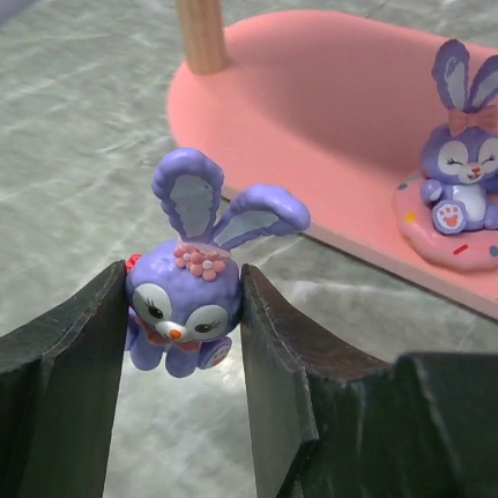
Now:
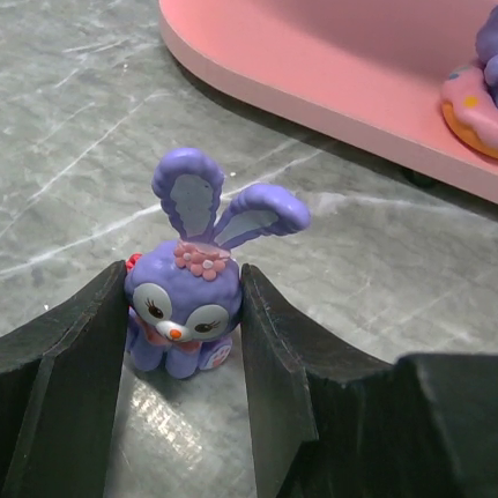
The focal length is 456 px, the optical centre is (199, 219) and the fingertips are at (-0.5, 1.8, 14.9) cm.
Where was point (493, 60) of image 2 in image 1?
[426, 184]
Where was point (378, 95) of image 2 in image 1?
[343, 196]
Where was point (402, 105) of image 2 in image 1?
[363, 206]
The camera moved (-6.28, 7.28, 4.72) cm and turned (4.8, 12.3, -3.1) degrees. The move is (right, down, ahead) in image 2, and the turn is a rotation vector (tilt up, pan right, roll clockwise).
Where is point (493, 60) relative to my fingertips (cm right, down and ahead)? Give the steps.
Same point in image 1: (426, 184)
Lens distortion: small
Corrected for the turn = (426, 184) rotated by (-4.8, -12.3, 3.1) degrees = (314, 232)
Parallax in x = 314 - 493 = -179 px
Pixels from centre = 314 - 199 = 115 px
Depth = (focal length · move right - pixels from centre · move ahead) / parallax = (456 · (-6.28) - 115 · 4.72) / (-179) = (-2863.68 - 542.8) / (-179) = -3406.48 / (-179) = 19.0 cm
Right of the camera ≈ 12.5 cm
Down from the camera ≈ -6.7 cm
From the fingertips = (right, down, depth) - fingertips = (12.5, -6.7, 19.0) - (-0.5, 1.8, 14.9) = (13.0, -8.5, 4.1) cm
Is that point where the fingertips would close? no
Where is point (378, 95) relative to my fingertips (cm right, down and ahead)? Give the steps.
Same point in image 1: (343, 196)
Lens distortion: small
Corrected for the turn = (343, 196) rotated by (-4.8, -12.3, 3.1) degrees = (241, 239)
Parallax in y = 239 - 95 = 144 px
Pixels from centre = 239 - 219 = 20 px
Depth = (focal length · move down - pixels from centre · move ahead) / parallax = (456 · 7.28 - 20 · 4.72) / 144 = (3319.68 - 94.4) / 144 = 3225.28 / 144 = 22.4 cm
Right of the camera ≈ 8.9 cm
Down from the camera ≈ -6.2 cm
From the fingertips = (right, down, depth) - fingertips = (8.9, -6.2, 22.4) - (-0.5, 1.8, 14.9) = (9.4, -8.0, 7.5) cm
Is that point where the fingertips would close? no
